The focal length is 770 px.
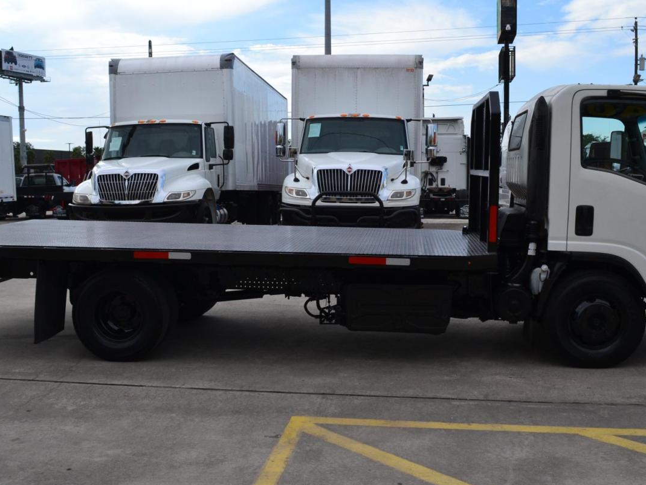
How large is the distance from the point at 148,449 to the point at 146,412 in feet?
2.59

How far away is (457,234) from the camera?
8349mm

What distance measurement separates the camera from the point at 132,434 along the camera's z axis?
5226mm

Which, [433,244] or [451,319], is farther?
[451,319]

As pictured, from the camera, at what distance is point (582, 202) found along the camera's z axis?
6454mm

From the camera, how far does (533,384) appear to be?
6388 millimetres

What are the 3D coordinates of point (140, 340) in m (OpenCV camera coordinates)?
(-1.67, 0.90, 7.02)

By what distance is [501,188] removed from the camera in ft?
26.3

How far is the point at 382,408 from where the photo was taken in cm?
577

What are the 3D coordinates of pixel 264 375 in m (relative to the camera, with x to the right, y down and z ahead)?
(-0.51, 1.16, 6.72)

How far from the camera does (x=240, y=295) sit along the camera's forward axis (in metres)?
7.51

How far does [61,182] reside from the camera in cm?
3068

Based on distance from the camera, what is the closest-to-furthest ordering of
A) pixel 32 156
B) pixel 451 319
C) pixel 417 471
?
pixel 417 471 < pixel 451 319 < pixel 32 156

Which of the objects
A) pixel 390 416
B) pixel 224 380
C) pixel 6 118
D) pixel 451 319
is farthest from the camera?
pixel 6 118

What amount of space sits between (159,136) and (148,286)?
343 inches

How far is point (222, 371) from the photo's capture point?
6874 mm

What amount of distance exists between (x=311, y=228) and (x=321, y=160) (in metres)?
4.33

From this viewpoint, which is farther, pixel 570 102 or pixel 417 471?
pixel 570 102

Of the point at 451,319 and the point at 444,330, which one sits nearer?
the point at 444,330

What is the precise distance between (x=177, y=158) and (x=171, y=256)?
8.37 metres

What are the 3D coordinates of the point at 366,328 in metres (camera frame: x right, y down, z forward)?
(0.39, 0.77, 6.84)

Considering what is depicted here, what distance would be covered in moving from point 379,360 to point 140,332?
2.23 m

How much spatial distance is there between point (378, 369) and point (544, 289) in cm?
162
